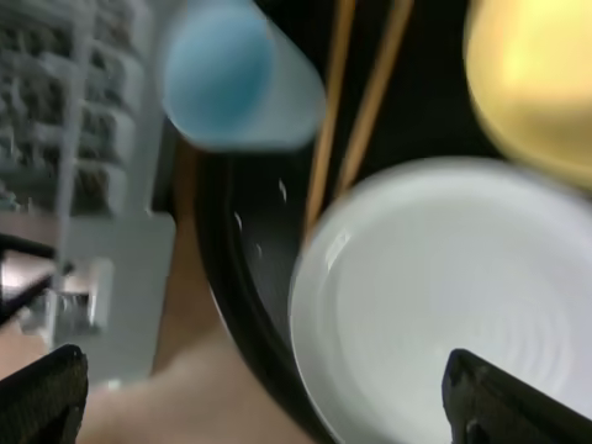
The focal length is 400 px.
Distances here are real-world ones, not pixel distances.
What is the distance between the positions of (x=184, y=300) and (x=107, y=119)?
163mm

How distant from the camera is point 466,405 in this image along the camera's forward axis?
0.087 meters

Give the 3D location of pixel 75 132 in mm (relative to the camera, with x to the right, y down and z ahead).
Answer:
(-147, -60, 254)

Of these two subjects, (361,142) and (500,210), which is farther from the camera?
(361,142)

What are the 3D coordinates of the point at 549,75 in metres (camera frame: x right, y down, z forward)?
(0.125, -0.072, 0.207)

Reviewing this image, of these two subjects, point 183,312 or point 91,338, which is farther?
point 183,312

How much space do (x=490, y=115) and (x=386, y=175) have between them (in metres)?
0.070

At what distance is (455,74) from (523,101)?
42mm

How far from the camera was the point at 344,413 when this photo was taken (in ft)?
0.849

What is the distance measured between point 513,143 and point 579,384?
0.123 m

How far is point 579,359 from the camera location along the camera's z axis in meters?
0.208

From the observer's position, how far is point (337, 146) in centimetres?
26.8

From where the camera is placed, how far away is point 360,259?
26.1 centimetres

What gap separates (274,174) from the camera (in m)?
0.293

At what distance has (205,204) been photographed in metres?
0.319

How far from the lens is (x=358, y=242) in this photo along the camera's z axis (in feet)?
0.852

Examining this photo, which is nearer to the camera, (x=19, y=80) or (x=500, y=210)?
(x=500, y=210)
